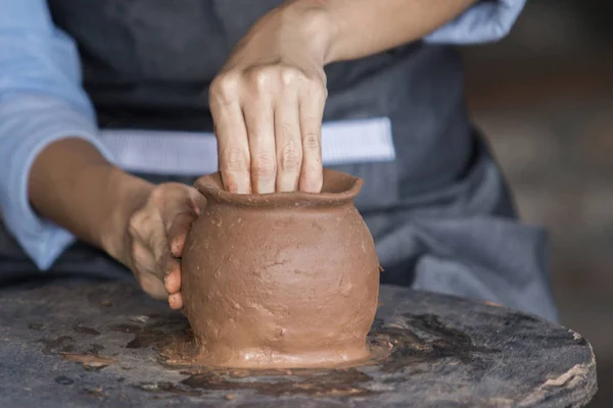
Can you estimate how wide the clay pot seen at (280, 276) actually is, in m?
0.13
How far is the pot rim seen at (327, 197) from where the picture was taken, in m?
1.04
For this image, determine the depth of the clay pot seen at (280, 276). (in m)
1.04
